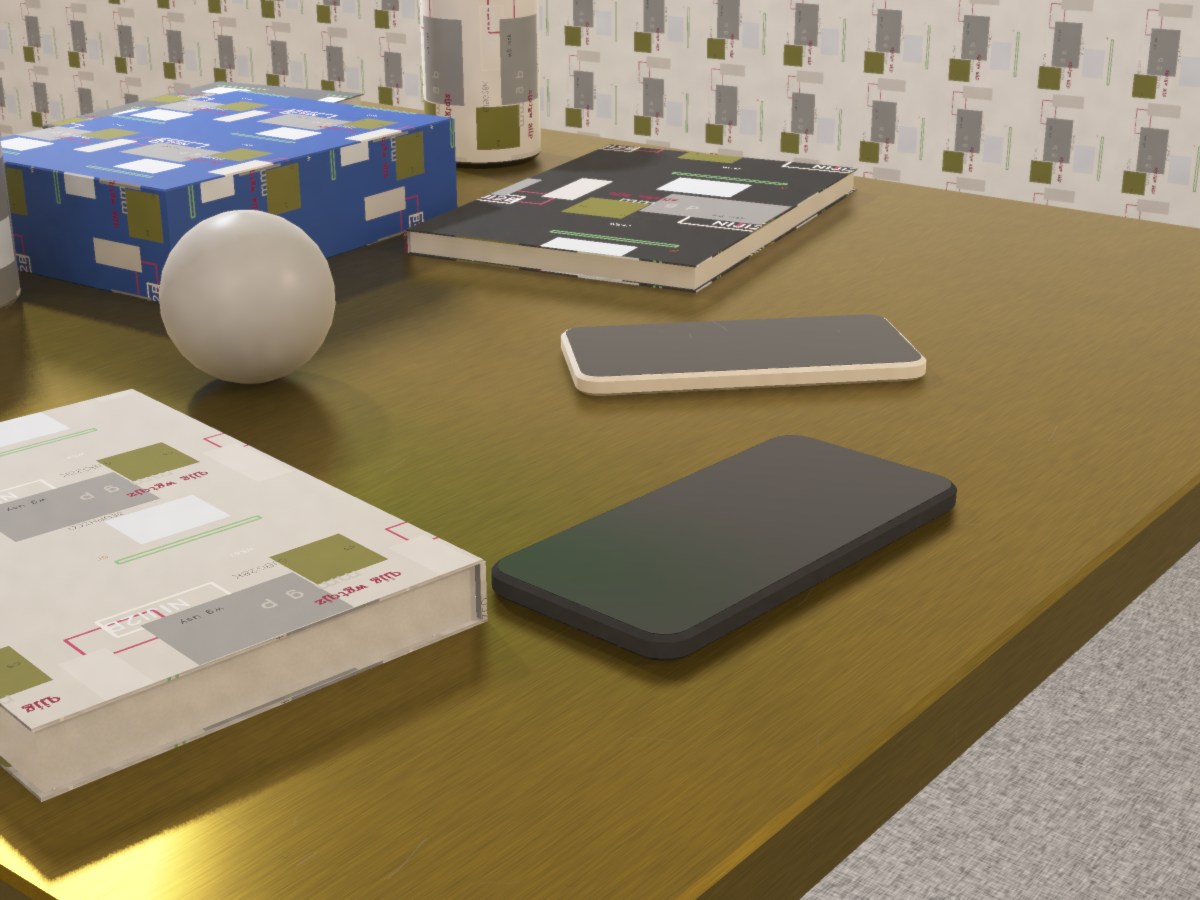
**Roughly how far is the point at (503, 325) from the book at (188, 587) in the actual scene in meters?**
About 0.32 meters

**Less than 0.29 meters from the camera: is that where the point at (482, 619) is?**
No

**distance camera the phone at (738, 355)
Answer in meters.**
About 0.72 meters

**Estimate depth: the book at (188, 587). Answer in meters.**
About 0.49 meters

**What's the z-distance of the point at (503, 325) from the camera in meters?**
About 0.78 meters

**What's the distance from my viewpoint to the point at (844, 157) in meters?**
About 3.90 meters

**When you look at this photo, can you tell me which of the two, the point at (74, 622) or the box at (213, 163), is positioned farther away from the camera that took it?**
The box at (213, 163)

